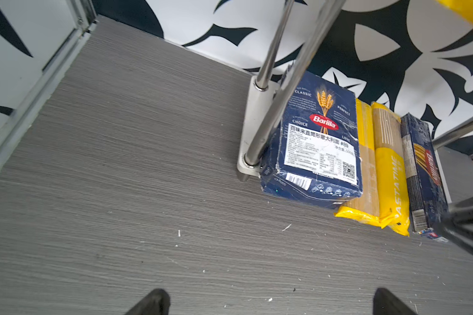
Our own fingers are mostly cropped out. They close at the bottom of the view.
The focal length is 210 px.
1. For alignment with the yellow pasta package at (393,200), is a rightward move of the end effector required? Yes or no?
Yes.
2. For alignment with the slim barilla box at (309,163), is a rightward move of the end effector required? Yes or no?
Yes.
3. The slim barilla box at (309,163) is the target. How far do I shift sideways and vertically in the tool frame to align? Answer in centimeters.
6.2 right and 2.5 down
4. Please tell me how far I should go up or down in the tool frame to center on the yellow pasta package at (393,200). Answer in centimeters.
11.0 down
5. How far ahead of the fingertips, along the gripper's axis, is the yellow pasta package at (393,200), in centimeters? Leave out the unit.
26.1
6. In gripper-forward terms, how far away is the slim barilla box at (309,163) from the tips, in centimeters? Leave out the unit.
21.6
